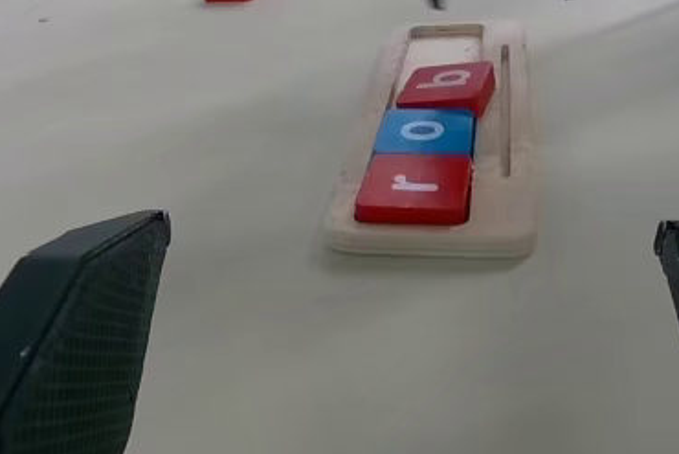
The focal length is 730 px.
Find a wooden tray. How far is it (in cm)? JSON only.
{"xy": [498, 228], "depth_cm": 19.6}
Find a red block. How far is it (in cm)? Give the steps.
Position in the image: (408, 190)
Edges: (361, 188), (469, 191)
Apparent size = sqrt((469 - 361)**2 + (191 - 188)**2) = 108 px
Actual size ~ 3.1 cm
Depth = focal length * actual size / apparent size = 730 * 3.1 / 108 = 21.0 cm
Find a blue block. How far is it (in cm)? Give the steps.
Position in the image: (411, 131)
Edges: (379, 130), (474, 132)
Apparent size = sqrt((474 - 379)**2 + (132 - 130)**2) = 95 px
Actual size ~ 3.1 cm
Depth = focal length * actual size / apparent size = 730 * 3.1 / 95 = 23.8 cm
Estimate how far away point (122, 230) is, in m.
0.087
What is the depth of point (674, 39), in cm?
30.5
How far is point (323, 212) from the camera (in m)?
0.225
